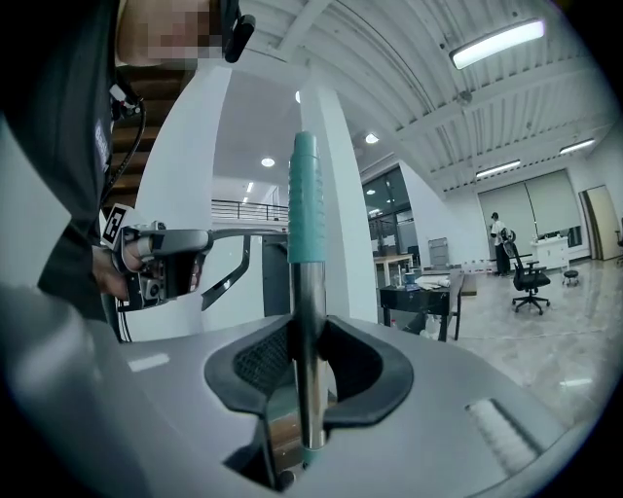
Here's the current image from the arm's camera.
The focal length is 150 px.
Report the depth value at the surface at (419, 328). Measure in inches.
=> 43.8
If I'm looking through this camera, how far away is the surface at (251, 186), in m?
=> 6.423
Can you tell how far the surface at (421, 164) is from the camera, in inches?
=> 93.6
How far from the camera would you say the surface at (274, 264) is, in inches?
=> 34.7
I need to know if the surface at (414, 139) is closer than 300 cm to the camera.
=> Yes.
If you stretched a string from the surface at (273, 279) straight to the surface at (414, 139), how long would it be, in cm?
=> 268.0
